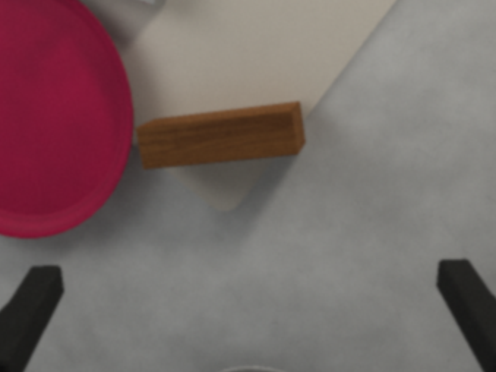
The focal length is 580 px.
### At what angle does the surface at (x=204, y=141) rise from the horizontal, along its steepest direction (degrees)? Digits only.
0

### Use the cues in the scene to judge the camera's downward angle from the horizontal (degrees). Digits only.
68

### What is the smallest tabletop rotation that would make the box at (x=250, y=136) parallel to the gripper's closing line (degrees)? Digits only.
8

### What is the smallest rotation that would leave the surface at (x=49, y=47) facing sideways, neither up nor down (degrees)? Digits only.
90

